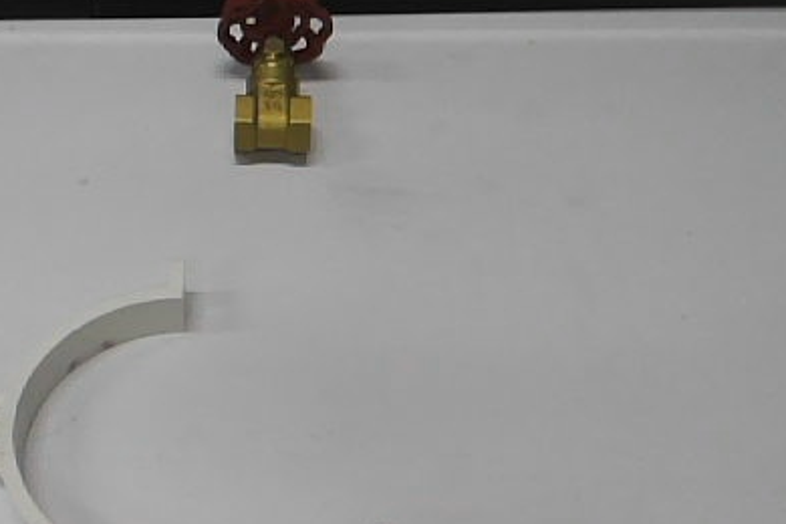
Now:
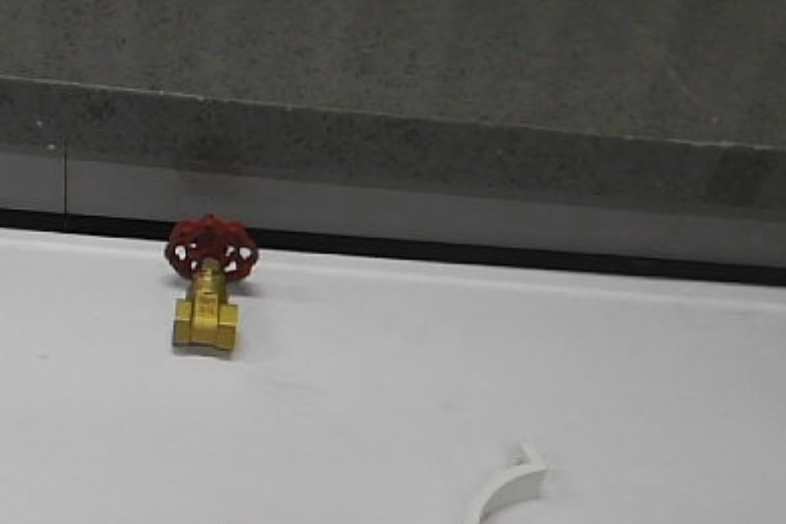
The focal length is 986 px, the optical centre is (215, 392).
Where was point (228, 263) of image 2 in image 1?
[296, 40]
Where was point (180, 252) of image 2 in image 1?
[235, 32]
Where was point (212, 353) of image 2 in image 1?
[284, 159]
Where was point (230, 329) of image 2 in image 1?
[304, 127]
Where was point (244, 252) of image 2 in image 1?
[315, 25]
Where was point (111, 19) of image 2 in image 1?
out of view
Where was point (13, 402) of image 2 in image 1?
[53, 241]
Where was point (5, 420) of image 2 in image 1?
[46, 265]
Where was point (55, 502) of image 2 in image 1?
[112, 362]
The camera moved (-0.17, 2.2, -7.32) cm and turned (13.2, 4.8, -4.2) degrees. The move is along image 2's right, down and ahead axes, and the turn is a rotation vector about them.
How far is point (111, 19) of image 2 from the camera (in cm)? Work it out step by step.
Same point in image 1: out of view, so can't triangulate
Estimated depth ≈ 59.7 cm
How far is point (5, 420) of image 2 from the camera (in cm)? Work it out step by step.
Same point in image 1: (46, 265)
Lens distortion: small
With the camera's turn undone = (46, 265) rotated by (-13.2, -4.8, 4.2) degrees = (-38, 478)
Disparity in y = 478 - 420 = 58 px
Pixels from centre = 478 - 392 = 86 px
Depth = (focal length * move down - pixels from centre * move ahead) / disparity = (986 * 2.2 - 86 * (-7.32)) / 58 = (2169.2 - (-629.52)) / 58 = 2798.72 / 58 = 48.3 cm
